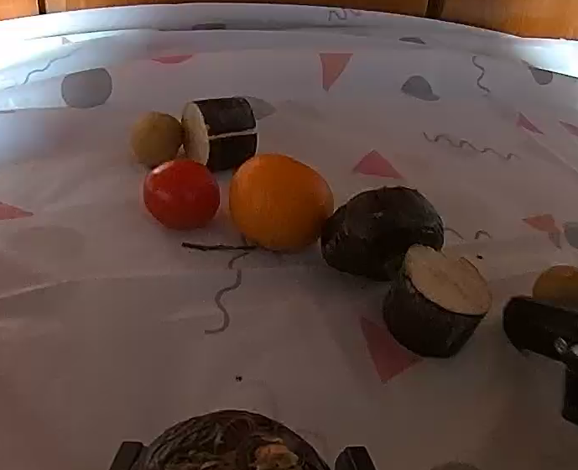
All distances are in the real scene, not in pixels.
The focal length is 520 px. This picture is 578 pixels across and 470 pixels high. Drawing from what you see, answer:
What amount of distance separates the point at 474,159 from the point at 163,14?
0.941ft

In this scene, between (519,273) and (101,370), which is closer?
(101,370)

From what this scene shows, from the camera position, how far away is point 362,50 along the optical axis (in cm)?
35.4

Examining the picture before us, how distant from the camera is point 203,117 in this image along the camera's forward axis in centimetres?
22.8

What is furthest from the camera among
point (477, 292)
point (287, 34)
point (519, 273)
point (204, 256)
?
point (287, 34)

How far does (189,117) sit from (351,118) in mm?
116

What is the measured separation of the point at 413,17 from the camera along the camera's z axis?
495 mm

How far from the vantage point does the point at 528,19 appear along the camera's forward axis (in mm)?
553

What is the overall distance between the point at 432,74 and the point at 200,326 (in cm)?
29.9

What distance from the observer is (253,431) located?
95 millimetres

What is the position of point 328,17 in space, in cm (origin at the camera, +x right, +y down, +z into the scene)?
(4.0, -20.8, 46.0)

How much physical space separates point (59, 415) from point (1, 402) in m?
0.019

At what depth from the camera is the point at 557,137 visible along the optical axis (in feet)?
1.201

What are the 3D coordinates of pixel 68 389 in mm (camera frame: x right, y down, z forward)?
(-63, 43, 133)

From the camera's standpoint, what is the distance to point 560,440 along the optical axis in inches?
5.55

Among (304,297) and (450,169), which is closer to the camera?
(304,297)

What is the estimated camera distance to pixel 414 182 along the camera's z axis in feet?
0.865

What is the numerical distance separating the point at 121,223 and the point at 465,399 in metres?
0.146

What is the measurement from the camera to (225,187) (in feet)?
0.773

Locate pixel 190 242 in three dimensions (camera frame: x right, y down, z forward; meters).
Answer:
(-0.038, 0.002, 0.198)

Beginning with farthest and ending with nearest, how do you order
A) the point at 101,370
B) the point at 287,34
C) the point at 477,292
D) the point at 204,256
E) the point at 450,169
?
the point at 287,34 → the point at 450,169 → the point at 204,256 → the point at 477,292 → the point at 101,370

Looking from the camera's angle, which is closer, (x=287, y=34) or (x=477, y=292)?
(x=477, y=292)

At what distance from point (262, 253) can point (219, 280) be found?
0.075 ft
